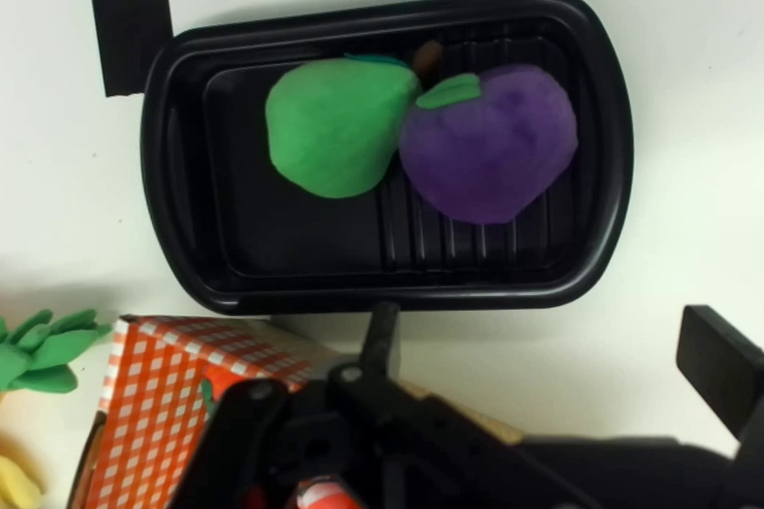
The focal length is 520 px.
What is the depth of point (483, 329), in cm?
29.8
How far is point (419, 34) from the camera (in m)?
0.26
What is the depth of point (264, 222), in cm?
30.2
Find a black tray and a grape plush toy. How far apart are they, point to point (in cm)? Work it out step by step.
Black tray: at (275, 249), depth ≈ 30.4 cm
Grape plush toy: at (489, 140), depth ≈ 21.5 cm
Offset across the image ≈ 12.4 cm
Depth offset = 30.4 − 21.5 = 8.9 cm
Straight-line distance = √(offset across the image² + depth offset²) = √(12.4² + 8.9²) = 15.3 cm
